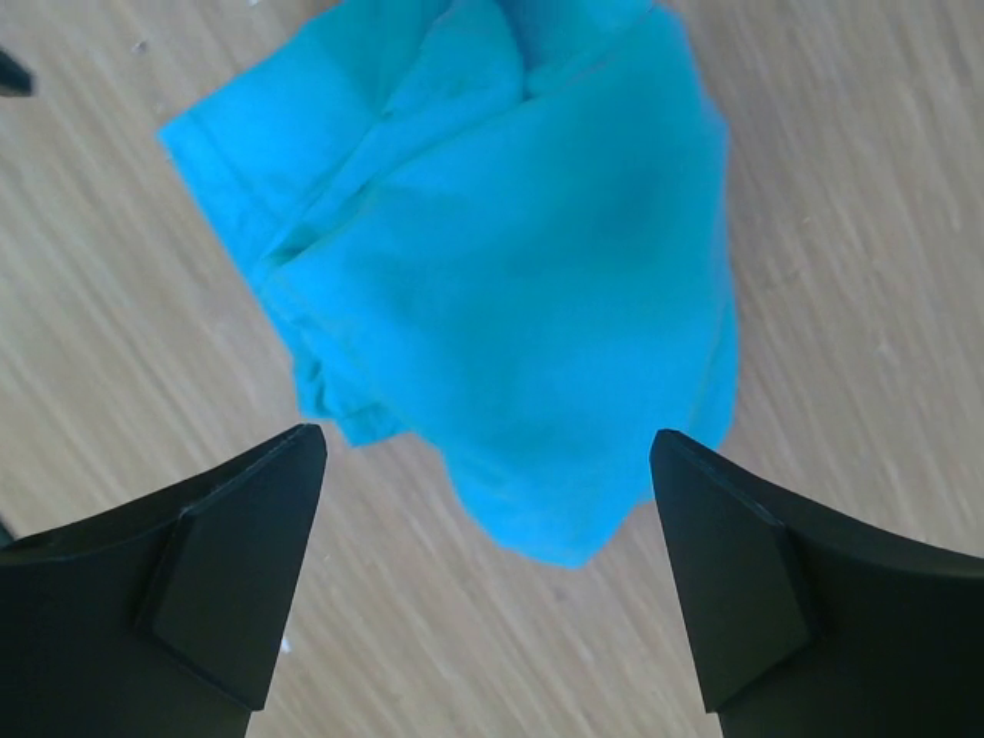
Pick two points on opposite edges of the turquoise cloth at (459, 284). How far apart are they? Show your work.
Physical size: about 20.0 cm
Opposite edges: (295, 369), (724, 148)
Size in the image = sqrt((724 - 295)^2 + (369 - 148)^2) = 483 px
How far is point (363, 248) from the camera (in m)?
0.212
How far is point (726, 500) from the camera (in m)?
0.102
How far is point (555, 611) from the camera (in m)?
0.318
